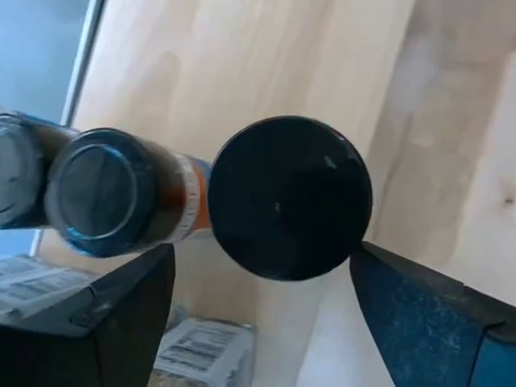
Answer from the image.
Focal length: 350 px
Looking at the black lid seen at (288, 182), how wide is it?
43 millimeters.

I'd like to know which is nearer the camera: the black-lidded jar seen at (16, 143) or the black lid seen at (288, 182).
The black lid.

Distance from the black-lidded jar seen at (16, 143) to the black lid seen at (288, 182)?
101 millimeters.

